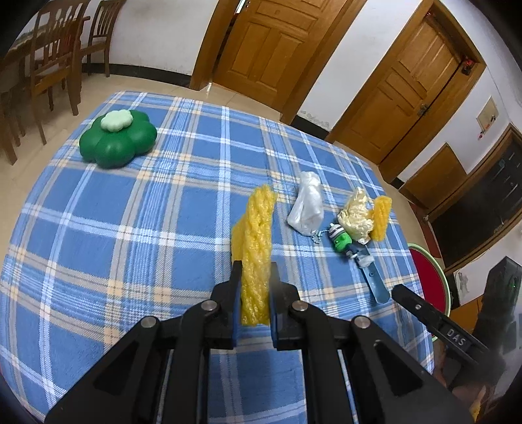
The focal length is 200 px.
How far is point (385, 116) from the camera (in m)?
1.593
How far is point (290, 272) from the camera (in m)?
0.180
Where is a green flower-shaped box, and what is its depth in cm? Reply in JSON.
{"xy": [118, 140], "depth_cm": 15.7}
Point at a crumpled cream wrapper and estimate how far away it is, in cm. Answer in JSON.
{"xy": [355, 215], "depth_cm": 21.7}
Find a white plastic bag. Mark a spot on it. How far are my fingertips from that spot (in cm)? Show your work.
Where the fingertips would meet: pixel (258, 267), depth ≈ 13.1 cm
White plastic bag: pixel (306, 205), depth ≈ 20.4 cm
Forward = object depth - fingertip depth = 20.4 - 13.1 = 7.3 cm
Right of the fingertips ≈ 5.0 cm
Down from the fingertips ≈ -4.5 cm
Total distance = √(forward² + right² + down²) = √(7.3² + 5.0² + (-4.5)²) = 9.9 cm
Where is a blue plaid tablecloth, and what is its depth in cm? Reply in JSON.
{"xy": [146, 228], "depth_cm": 15.1}
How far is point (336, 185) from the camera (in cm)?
29.9
